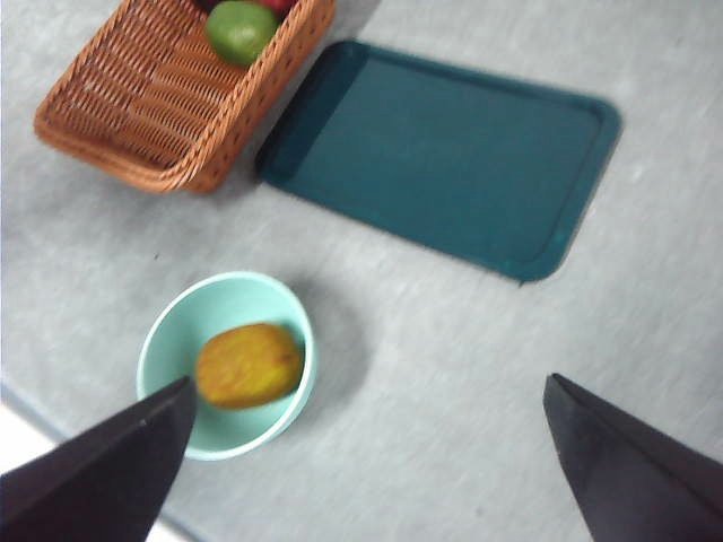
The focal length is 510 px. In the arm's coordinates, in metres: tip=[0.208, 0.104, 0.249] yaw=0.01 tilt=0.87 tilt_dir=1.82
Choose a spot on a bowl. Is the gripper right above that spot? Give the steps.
Bowl: pixel (186, 340)
Going straight down, the gripper lands at: (466, 477)
Offset right in the image: about -0.188 m
Offset up in the image: about 0.091 m
Image right, in the arm's axes = (cos(yaw), sin(yaw)) = (cos(0.01), sin(0.01)) = (1.000, 0.010)
Image up, in the arm's axes = (-sin(yaw), cos(yaw)) = (-0.010, 1.000)
Move = offset right * image right + offset up * image up = -0.188 * (1.000, 0.010) + 0.091 * (-0.010, 1.000) = (-0.189, 0.089) m
Target = tip + move = (0.208, 0.104) + (-0.189, 0.089) = (0.019, 0.193) m
Length of the move = sqrt((-0.189)^2 + 0.089^2) = 0.209 m
Lined up (within 0.02 m)? 0.209 >= 0.02, so no
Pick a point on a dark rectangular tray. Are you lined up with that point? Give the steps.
Dark rectangular tray: pixel (441, 154)
Going straight down, the gripper lands at: (466, 477)
Offset right in the image: about 0.001 m
Offset up in the image: about 0.239 m
Image right, in the arm's axes = (cos(yaw), sin(yaw)) = (cos(0.01), sin(0.01)) = (1.000, 0.010)
Image up, in the arm's axes = (-sin(yaw), cos(yaw)) = (-0.010, 1.000)
Move = offset right * image right + offset up * image up = 0.001 * (1.000, 0.010) + 0.239 * (-0.010, 1.000) = (-0.001, 0.239) m
Target = tip + move = (0.208, 0.104) + (-0.001, 0.239) = (0.207, 0.343) m
Length of the move = sqrt((-0.001)^2 + 0.239^2) = 0.239 m
Lined up (within 0.02 m)? 0.239 >= 0.02, so no
